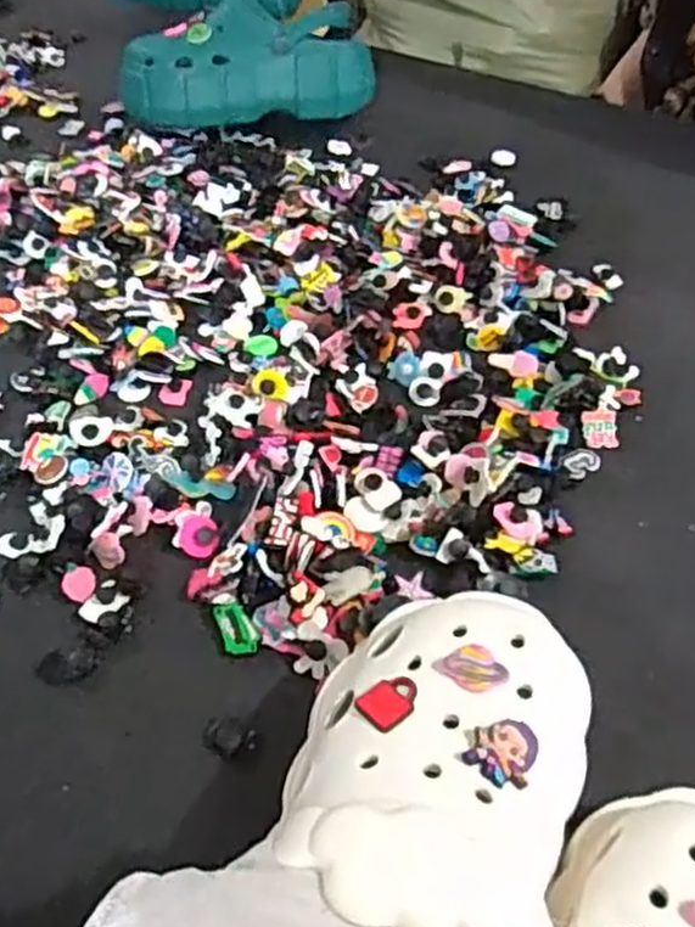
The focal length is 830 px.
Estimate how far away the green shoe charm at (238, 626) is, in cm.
46.6
